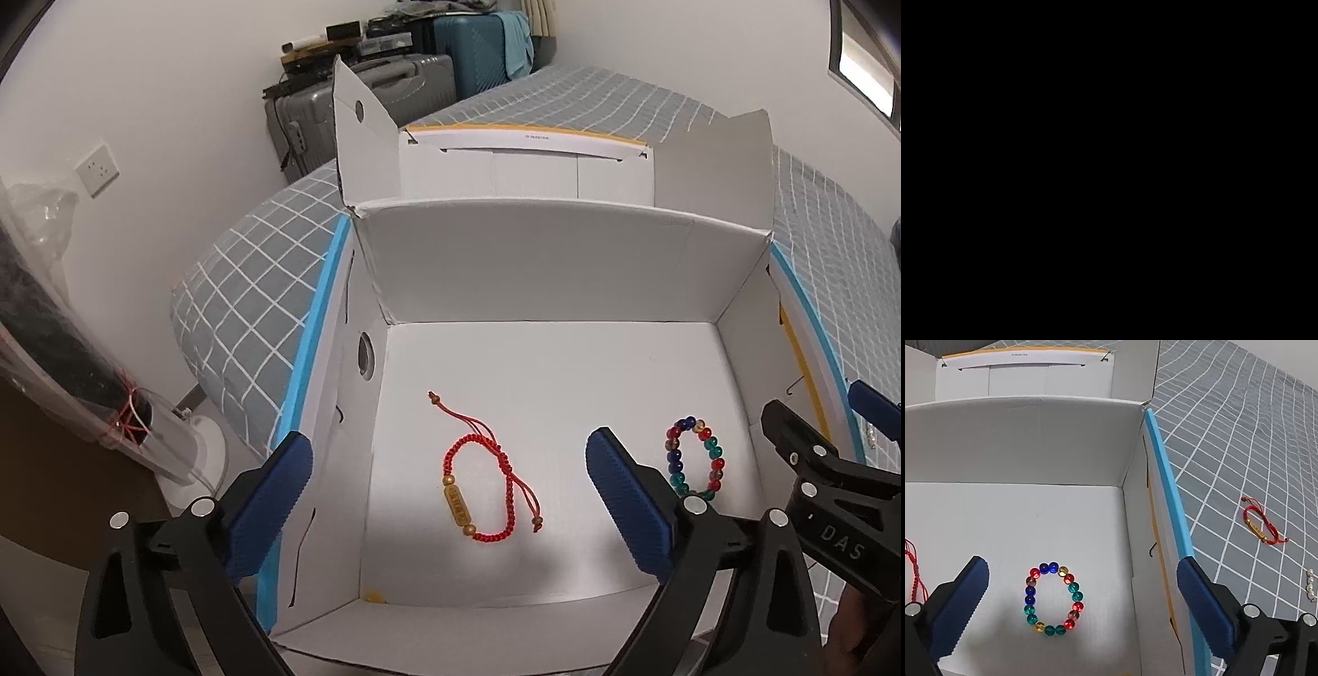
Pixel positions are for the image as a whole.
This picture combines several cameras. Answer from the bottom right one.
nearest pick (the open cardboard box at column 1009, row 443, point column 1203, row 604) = Point column 1203, row 604.
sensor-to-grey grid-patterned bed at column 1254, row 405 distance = 56.4 cm.
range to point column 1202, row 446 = 38.8 cm.
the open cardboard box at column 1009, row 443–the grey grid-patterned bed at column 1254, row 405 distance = 67.1 cm.
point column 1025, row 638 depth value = 18.6 cm.
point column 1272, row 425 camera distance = 51.8 cm.
